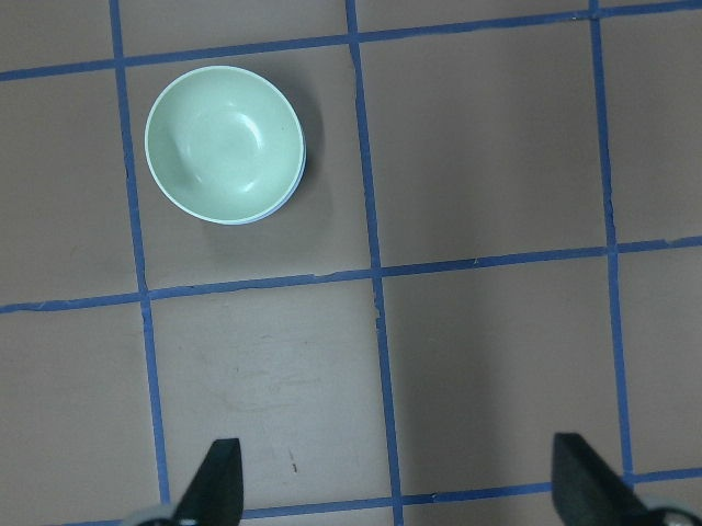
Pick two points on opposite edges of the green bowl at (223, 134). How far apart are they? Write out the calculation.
Real size ≈ 14.0 cm
Edges: (171, 199), (279, 91)
Size in the image = sqrt((279 - 171)^2 + (199 - 91)^2) = 153 px
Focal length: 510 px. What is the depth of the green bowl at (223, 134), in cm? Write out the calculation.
Distance from the camera = focal length * real size / size in the image = 510 * 14.0 / 153 = 46.7 cm
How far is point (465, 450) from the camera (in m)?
0.527
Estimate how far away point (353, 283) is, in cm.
52.4
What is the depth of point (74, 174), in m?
0.526
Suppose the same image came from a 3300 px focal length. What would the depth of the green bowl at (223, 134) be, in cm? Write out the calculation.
Distance from the camera = focal length * real size / size in the image = 3300 * 14.0 / 153 = 302.0 cm
